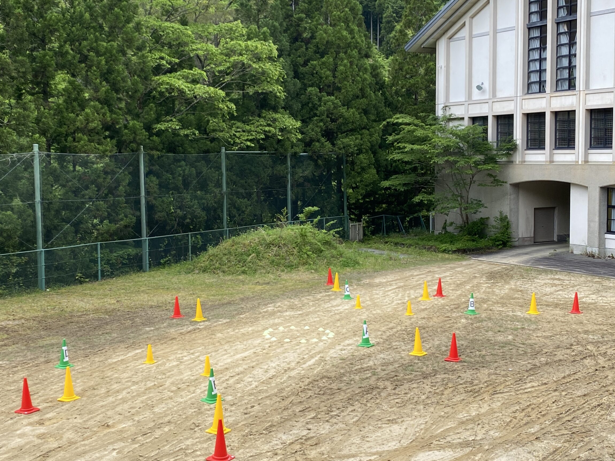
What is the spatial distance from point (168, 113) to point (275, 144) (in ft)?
17.5

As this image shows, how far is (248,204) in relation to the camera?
31.0 meters

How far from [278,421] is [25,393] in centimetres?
413

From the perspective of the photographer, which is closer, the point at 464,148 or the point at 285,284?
the point at 285,284

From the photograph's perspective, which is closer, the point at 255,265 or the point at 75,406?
the point at 75,406

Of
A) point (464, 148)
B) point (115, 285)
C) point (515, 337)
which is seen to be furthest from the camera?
point (464, 148)

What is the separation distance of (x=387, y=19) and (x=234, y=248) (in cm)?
5446

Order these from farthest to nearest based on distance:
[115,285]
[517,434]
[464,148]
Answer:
[464,148] > [115,285] > [517,434]

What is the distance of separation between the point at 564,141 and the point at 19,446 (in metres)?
27.0

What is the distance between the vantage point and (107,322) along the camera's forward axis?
1840cm

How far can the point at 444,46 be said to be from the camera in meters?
35.9

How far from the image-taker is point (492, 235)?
112 ft

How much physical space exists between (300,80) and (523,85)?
10381 mm

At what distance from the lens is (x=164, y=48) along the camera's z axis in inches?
1162

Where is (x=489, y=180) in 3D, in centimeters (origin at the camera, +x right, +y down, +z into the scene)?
(842, -231, 3423)

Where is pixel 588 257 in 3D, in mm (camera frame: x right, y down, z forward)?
(11337, 1066, 30168)

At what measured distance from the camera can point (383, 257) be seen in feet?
98.9

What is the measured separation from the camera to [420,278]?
2508 centimetres

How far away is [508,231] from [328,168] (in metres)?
8.82

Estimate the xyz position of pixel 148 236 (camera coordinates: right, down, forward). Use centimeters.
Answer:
(-598, 22, 2701)

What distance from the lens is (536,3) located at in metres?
32.4

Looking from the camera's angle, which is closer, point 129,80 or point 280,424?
point 280,424

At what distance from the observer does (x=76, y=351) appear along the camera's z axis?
50.7 feet
